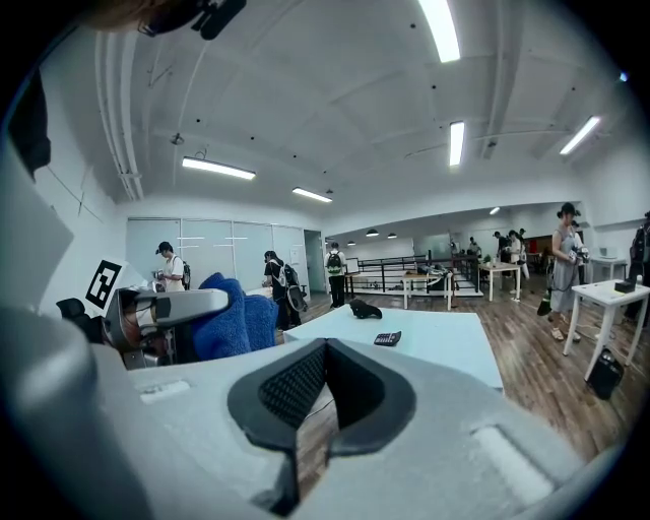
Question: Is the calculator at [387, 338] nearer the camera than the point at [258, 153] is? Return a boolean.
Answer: true

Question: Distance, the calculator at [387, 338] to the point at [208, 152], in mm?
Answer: 4057

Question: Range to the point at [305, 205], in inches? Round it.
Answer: 192

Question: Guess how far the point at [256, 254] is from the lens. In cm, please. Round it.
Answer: 358

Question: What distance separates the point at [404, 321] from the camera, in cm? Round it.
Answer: 99

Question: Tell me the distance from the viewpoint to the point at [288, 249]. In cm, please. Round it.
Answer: 434

